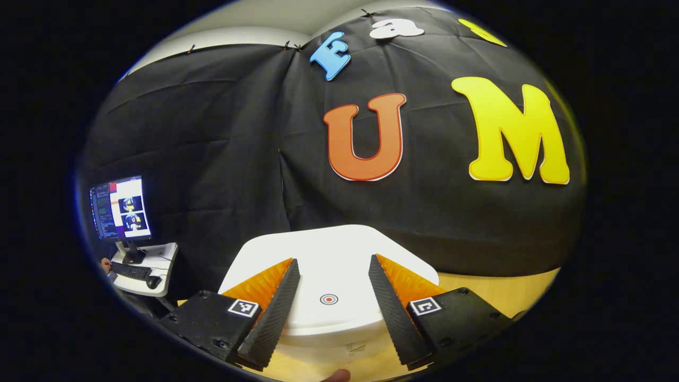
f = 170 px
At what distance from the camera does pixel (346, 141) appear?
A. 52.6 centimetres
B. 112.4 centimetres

A. 52.6 centimetres

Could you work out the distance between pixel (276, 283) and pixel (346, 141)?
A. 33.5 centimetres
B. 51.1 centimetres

B. 51.1 centimetres

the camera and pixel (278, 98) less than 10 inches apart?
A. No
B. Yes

A. No

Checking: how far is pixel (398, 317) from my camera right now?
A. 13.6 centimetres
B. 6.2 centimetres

B. 6.2 centimetres

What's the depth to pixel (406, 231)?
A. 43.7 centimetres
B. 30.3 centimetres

A. 43.7 centimetres

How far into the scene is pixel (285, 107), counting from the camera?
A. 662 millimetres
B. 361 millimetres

A. 662 millimetres

